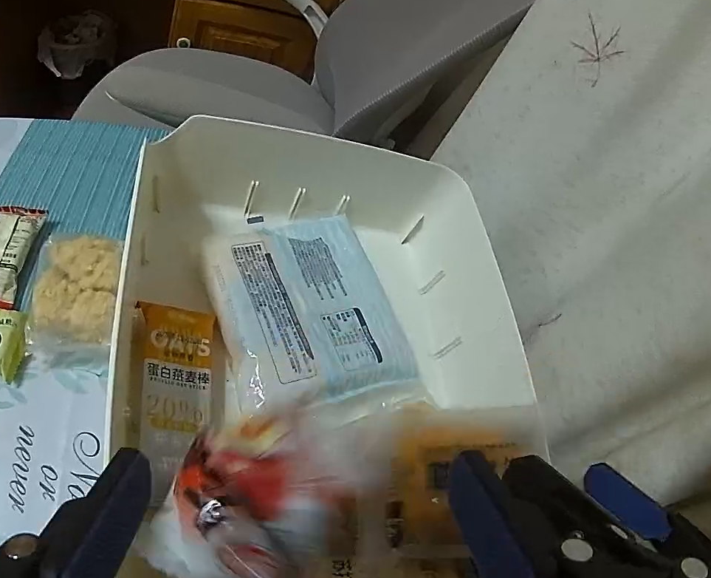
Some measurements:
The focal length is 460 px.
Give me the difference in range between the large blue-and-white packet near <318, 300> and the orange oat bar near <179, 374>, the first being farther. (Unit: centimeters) 6.4
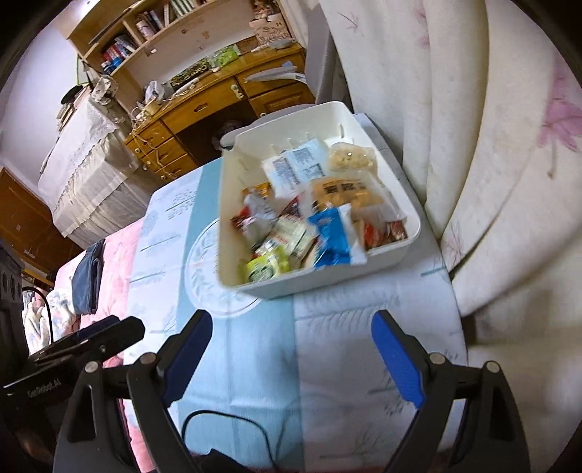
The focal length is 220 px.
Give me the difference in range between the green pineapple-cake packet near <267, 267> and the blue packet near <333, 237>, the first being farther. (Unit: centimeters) 6.0
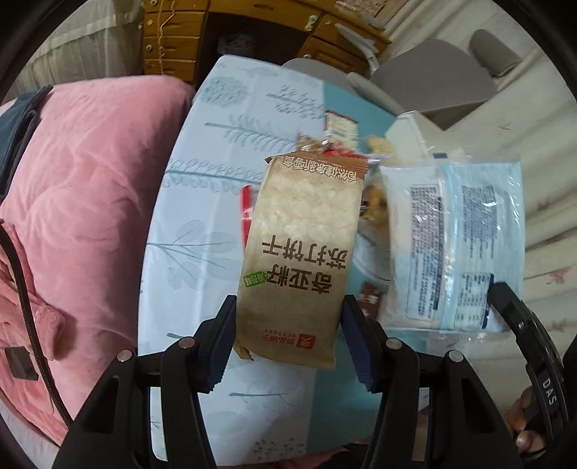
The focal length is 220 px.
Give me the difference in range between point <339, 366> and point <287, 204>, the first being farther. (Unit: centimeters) 13.1
